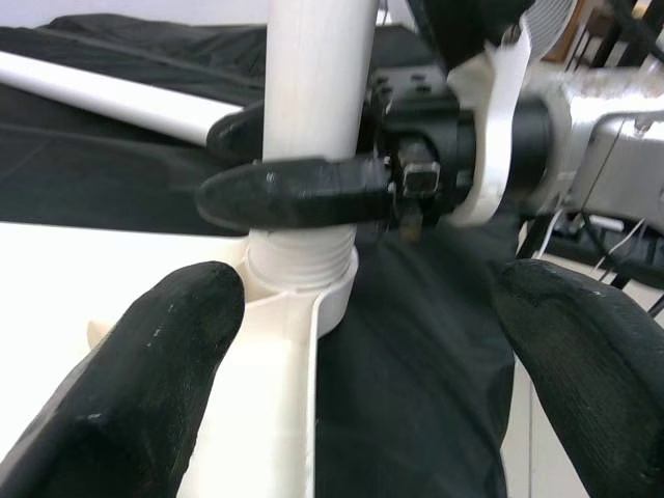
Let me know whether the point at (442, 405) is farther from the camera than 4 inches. yes
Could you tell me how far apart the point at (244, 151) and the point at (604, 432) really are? around 6.6 inches
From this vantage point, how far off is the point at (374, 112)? around 6.3 inches
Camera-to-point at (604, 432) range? around 2.6 inches
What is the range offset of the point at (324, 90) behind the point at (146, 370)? around 3.5 inches
